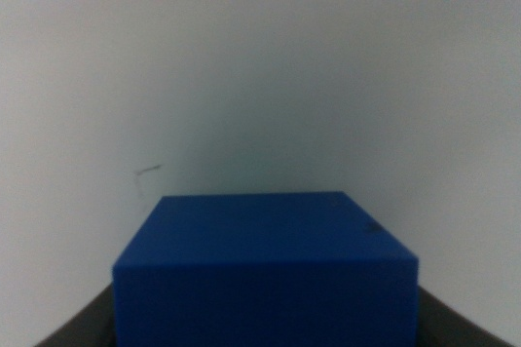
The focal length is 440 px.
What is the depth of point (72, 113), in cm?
14.3
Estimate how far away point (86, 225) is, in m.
0.15
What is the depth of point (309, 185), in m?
0.15
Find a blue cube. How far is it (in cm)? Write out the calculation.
Position in the image: (264, 268)
Endpoints: (113, 271), (418, 271)
Size in the image = 418 - 113 = 305 px
Real size ≈ 5.8 cm
Depth = focal length · real size / size in the image = 440 · 5.8 / 305 = 8.4 cm
